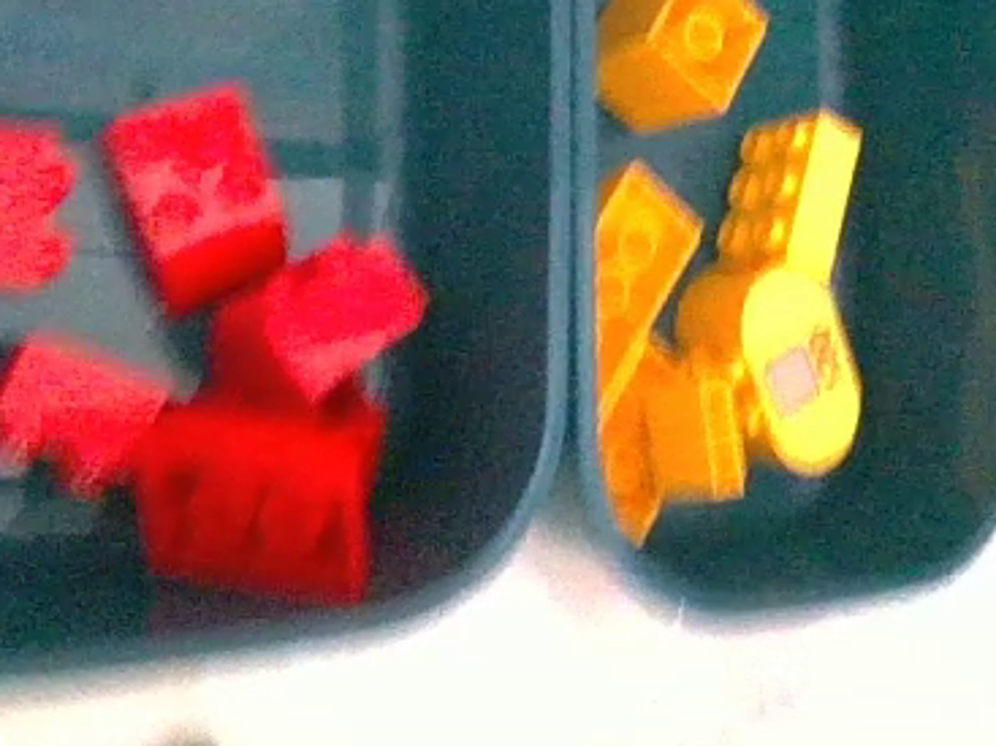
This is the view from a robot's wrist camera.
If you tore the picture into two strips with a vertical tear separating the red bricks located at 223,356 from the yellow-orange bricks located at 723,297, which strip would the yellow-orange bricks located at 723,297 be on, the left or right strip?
right
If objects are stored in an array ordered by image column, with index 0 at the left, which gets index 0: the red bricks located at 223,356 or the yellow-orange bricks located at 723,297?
the red bricks
